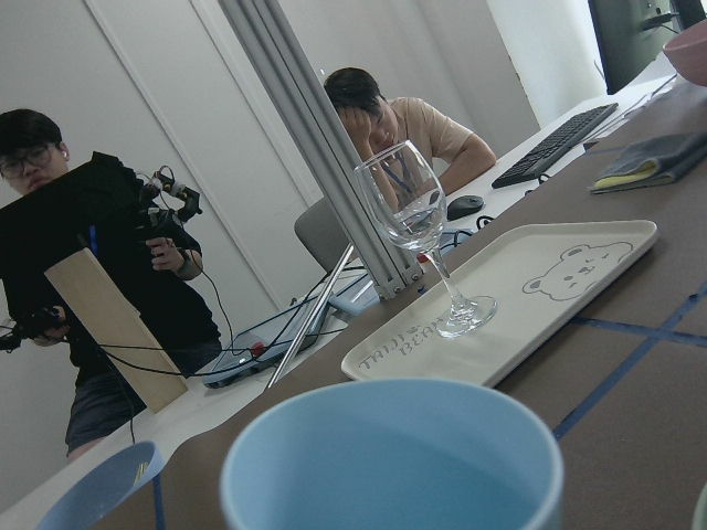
If I'm looking through this camera, how far away is the spot at pixel (29, 48)?
(A) 1.141 meters (B) 2.160 meters
B
Of the spot at pixel (528, 309) and the spot at pixel (652, 436), is the latter farther from the camera?
(A) Yes (B) No
B
The spot at pixel (389, 204) and the spot at pixel (239, 352): which of them is farther from the lens?
(A) the spot at pixel (239, 352) (B) the spot at pixel (389, 204)
A
How far is the spot at pixel (57, 216) from me, looking through this camera?
(A) 0.277 meters (B) 1.100 meters (C) 0.553 meters
B
How far is the spot at pixel (103, 449) from me, looking through this camera?
(A) 1.153 meters (B) 2.321 meters
A
